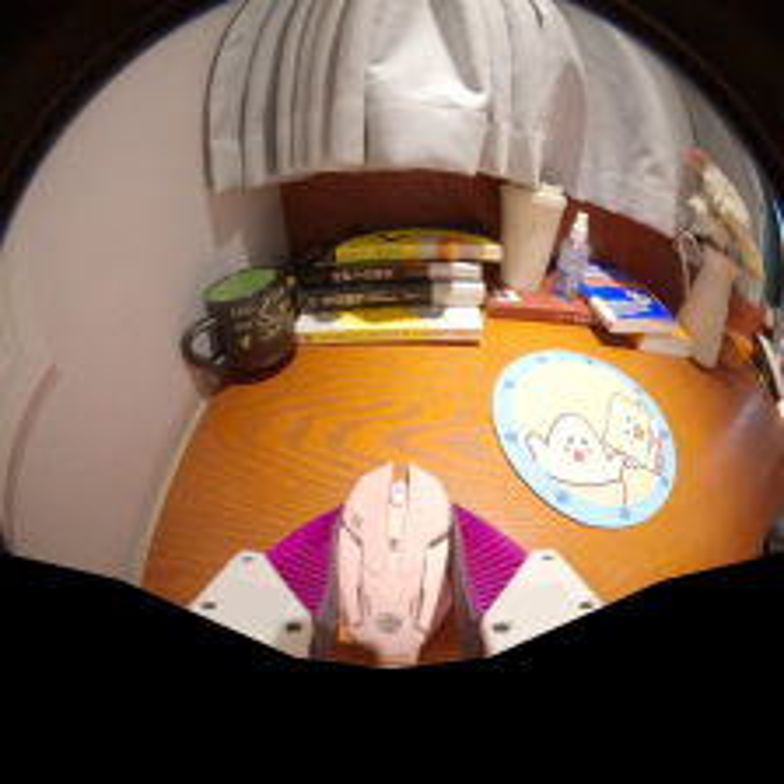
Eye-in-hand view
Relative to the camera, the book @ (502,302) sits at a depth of 0.368 metres.
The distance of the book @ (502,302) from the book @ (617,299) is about 0.192 metres.
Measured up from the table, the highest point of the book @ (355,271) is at 0.070 metres.
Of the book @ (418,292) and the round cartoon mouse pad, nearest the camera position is the round cartoon mouse pad.
